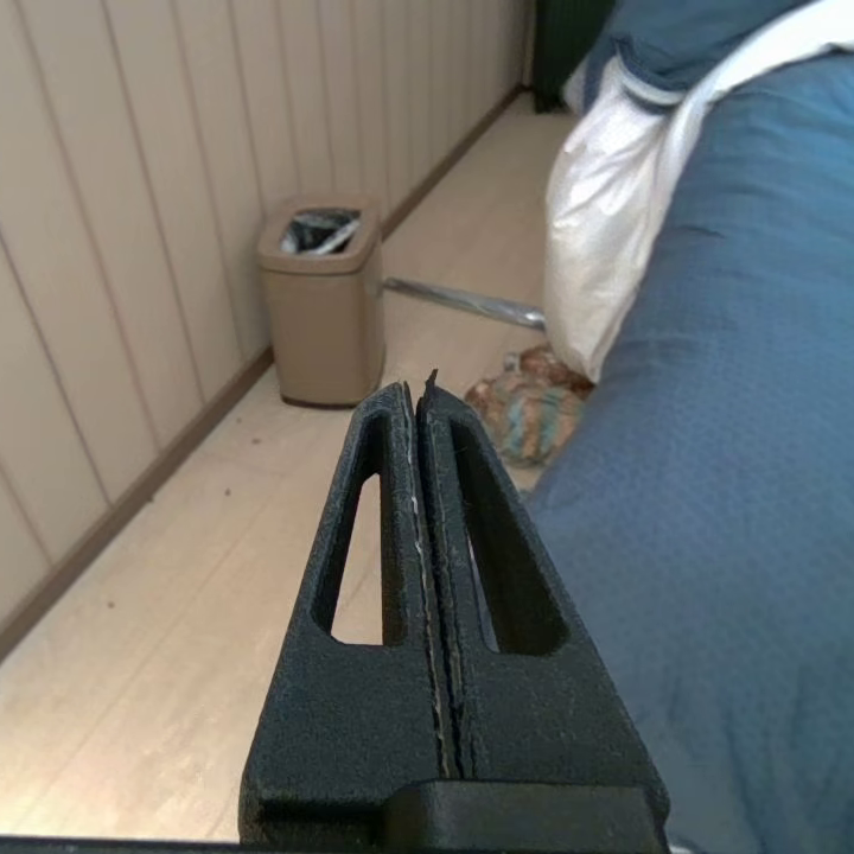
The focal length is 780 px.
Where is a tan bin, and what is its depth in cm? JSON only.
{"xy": [323, 301], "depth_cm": 113.5}
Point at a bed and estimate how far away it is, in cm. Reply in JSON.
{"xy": [830, 475], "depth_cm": 37.8}
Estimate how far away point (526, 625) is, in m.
0.09
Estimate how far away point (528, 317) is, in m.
1.39
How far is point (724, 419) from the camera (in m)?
0.41
